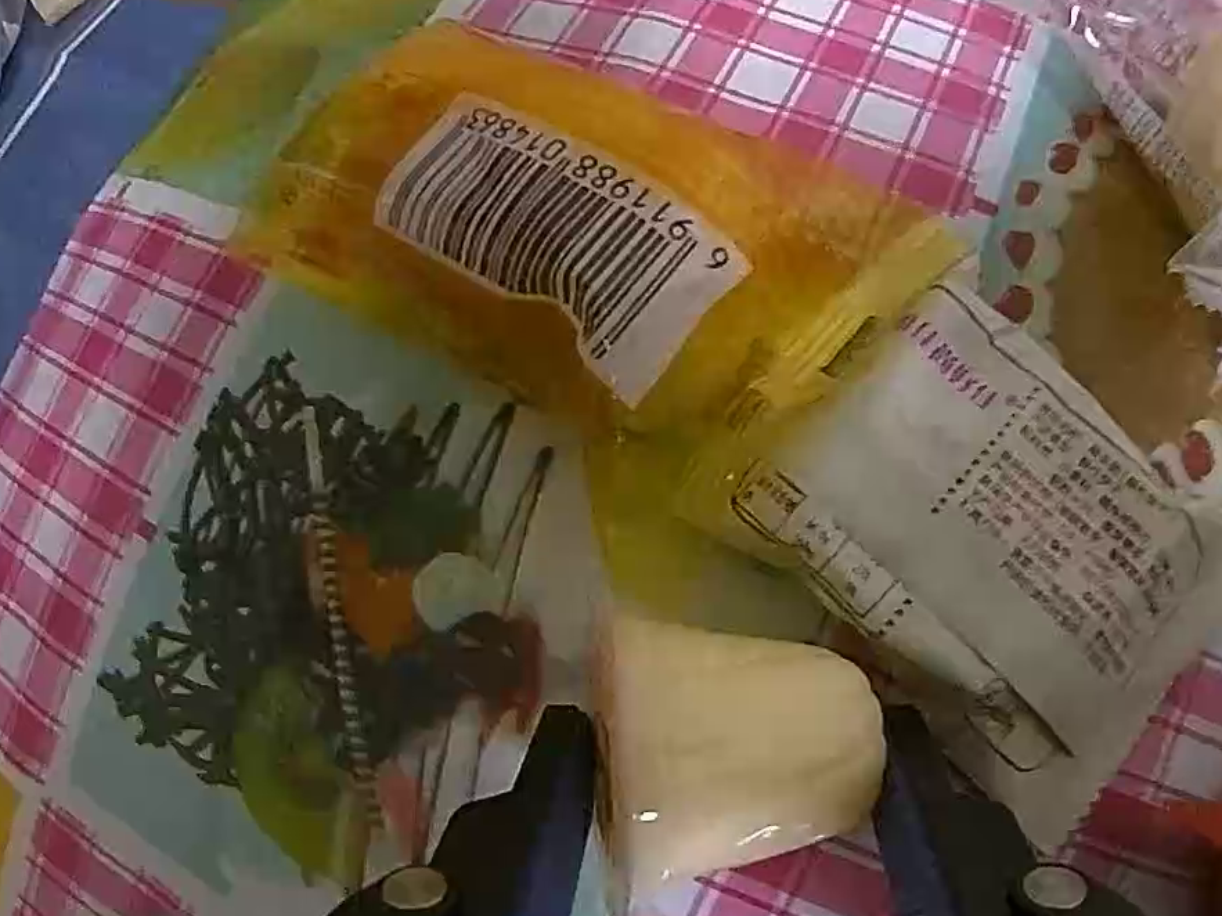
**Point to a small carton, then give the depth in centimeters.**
I don't see a small carton.

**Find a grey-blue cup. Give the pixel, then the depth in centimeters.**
I don't see a grey-blue cup.

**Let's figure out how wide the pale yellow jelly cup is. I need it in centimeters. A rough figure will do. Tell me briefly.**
The estimated width of the pale yellow jelly cup is 4 centimeters.

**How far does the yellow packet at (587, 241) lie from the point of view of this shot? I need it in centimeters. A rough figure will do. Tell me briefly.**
In camera coordinates, the yellow packet at (587, 241) has a depth of 13 centimeters.

